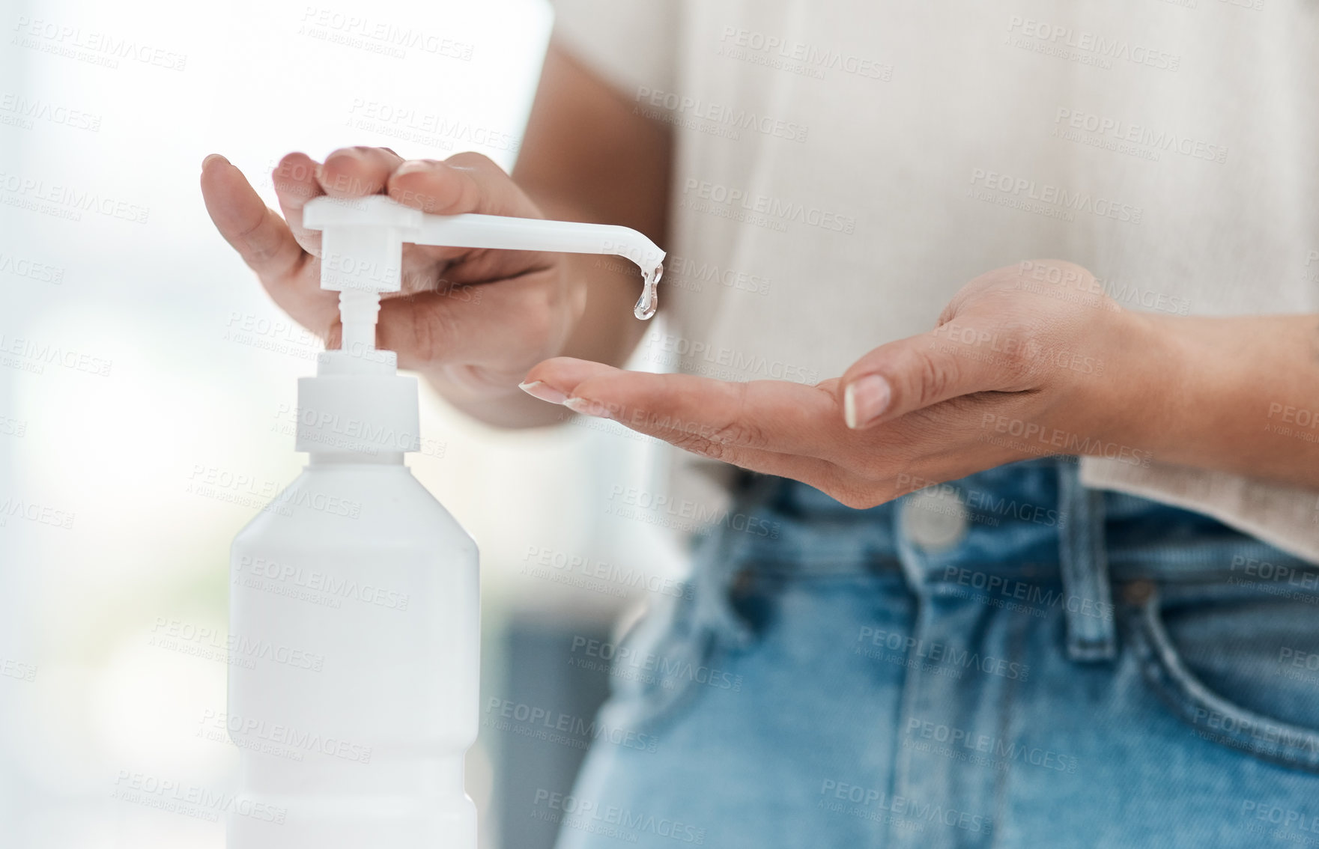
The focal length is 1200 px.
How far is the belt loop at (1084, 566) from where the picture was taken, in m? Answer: 0.327 m
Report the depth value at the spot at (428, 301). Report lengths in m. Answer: 0.298 m
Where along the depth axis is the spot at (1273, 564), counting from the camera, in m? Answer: 0.323 m
